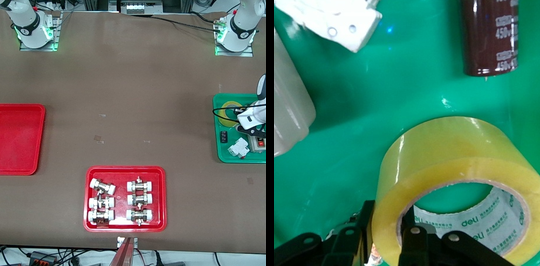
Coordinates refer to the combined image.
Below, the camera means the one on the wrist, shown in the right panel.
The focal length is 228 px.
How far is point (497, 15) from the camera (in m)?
0.105
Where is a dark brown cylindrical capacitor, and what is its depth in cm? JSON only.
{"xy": [490, 29], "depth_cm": 10.7}
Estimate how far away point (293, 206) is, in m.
0.188
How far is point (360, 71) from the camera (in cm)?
14.1
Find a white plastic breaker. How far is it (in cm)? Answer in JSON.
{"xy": [333, 11], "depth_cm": 9.7}
